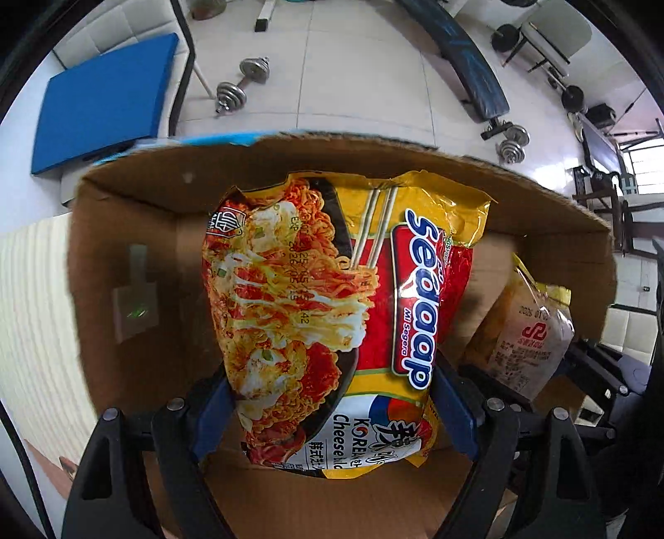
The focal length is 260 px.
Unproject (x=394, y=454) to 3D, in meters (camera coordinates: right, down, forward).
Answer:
(0.026, 0.073, 0.088)

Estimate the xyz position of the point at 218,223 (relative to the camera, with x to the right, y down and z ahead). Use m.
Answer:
(-0.042, -0.021, 0.085)

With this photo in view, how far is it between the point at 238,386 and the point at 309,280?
0.154 ft

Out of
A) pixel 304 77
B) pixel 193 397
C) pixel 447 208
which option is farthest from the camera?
pixel 304 77

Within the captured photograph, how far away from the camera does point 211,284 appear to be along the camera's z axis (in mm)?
85

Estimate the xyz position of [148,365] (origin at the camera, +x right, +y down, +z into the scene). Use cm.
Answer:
(-11.2, 5.1, 11.9)

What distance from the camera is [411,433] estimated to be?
0.09 metres

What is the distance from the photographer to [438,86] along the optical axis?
0.89 m

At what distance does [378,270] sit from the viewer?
0.276 feet

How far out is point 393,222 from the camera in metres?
0.09

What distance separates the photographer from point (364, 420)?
0.08 m

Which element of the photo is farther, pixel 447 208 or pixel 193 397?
pixel 447 208

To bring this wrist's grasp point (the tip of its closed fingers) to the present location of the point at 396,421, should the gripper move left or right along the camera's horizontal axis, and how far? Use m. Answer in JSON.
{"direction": "right", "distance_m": 0.024}

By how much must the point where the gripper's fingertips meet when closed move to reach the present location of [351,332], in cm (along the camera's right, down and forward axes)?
(0.6, -1.8, -4.7)

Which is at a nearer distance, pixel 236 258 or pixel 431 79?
pixel 236 258

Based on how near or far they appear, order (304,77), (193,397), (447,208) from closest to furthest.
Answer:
(193,397), (447,208), (304,77)

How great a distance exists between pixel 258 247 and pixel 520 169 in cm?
148.7

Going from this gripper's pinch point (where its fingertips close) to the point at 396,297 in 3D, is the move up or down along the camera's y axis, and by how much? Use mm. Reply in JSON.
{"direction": "up", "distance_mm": 29}

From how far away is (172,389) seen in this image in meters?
0.14

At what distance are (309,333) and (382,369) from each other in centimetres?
2.8

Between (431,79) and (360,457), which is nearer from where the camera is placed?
(360,457)

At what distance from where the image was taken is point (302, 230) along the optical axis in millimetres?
84

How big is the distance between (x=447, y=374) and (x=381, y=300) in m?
0.04

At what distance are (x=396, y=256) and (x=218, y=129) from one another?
3.328 ft

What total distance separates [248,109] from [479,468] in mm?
1093

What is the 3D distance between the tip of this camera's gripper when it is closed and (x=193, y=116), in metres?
1.07

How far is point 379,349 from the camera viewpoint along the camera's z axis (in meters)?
0.08
